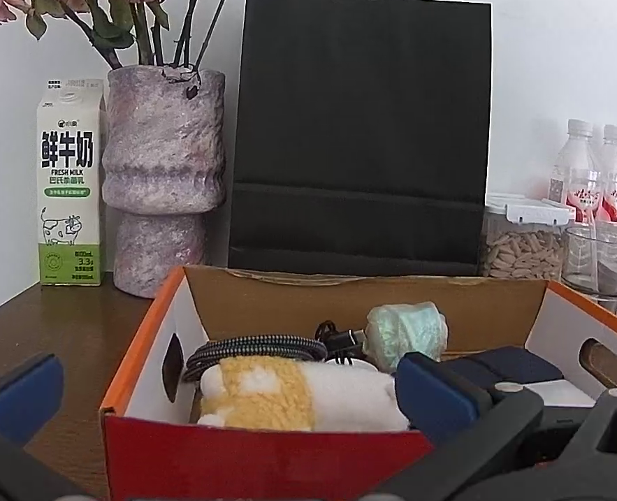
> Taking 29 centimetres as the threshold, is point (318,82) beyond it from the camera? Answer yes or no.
yes
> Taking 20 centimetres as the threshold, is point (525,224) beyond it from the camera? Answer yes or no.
yes
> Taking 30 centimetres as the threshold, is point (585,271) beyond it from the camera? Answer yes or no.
yes
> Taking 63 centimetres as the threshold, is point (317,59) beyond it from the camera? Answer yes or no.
no
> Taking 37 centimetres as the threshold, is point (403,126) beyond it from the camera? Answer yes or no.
yes
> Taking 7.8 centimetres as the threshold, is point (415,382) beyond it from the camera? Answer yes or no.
yes
